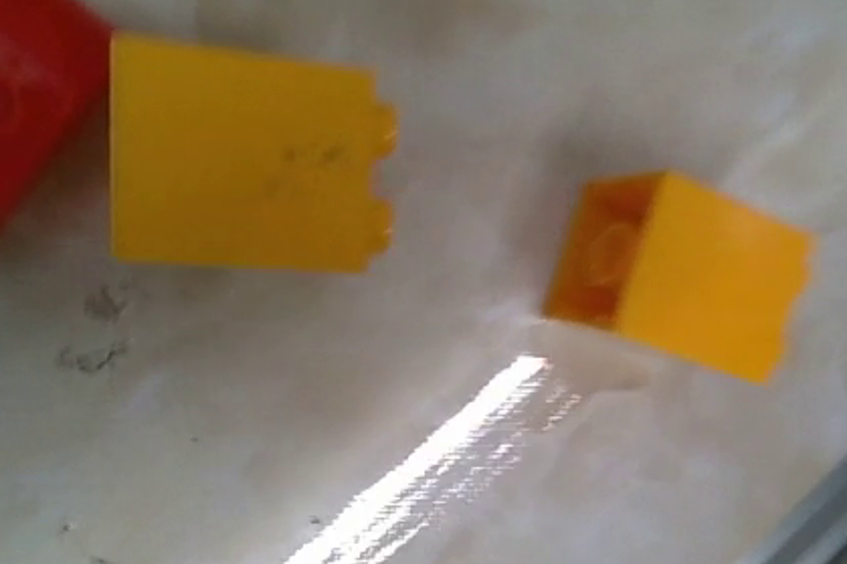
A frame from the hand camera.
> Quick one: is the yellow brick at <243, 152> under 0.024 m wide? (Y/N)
N.
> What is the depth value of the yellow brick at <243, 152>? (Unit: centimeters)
12.0 cm.
